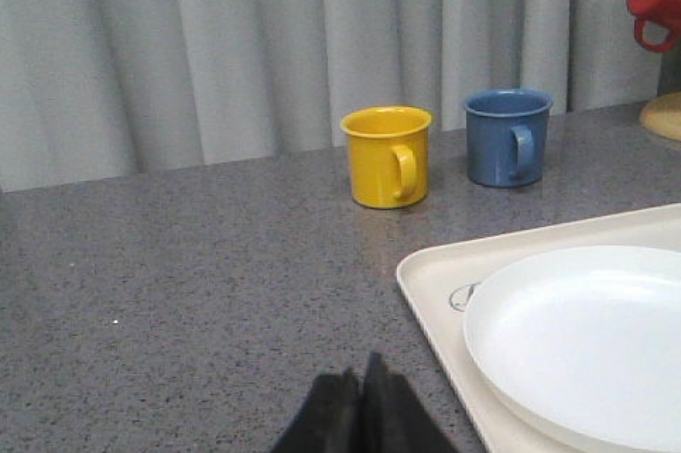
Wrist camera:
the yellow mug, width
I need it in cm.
6.8 centimetres

